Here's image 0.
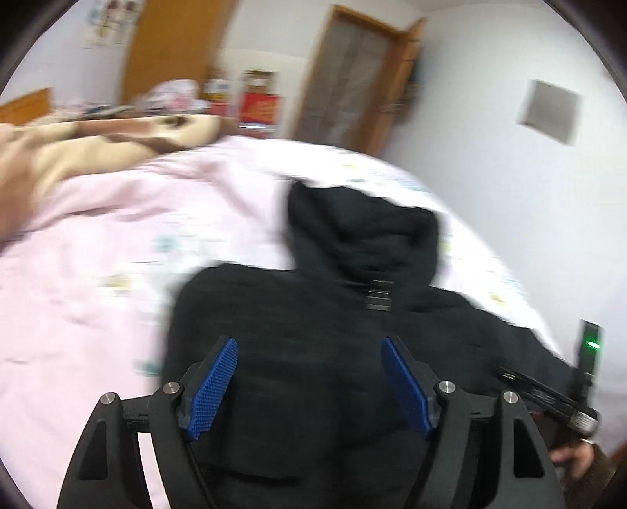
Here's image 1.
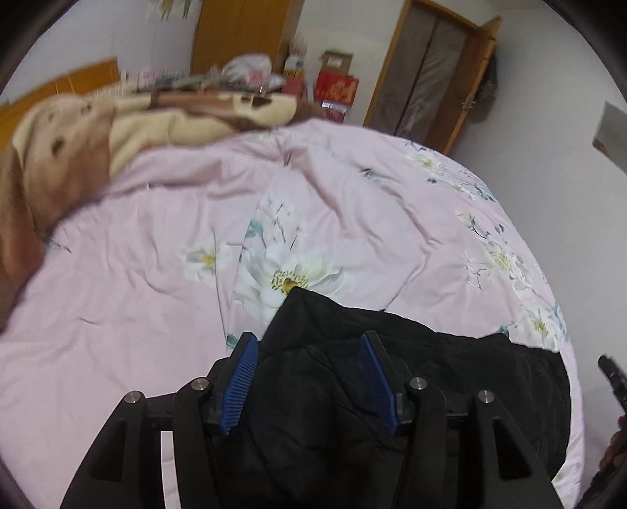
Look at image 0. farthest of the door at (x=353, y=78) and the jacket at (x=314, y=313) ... the door
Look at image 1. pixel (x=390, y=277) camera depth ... 40.1cm
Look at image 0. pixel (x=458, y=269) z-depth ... 48.0cm
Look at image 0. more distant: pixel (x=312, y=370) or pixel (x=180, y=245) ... pixel (x=180, y=245)
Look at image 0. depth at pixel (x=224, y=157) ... 54.4cm
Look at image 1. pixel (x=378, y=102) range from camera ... 217.6cm
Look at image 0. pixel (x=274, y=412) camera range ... 17.3cm
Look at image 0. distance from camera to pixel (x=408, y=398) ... 7.6cm
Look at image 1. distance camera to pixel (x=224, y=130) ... 59.4cm
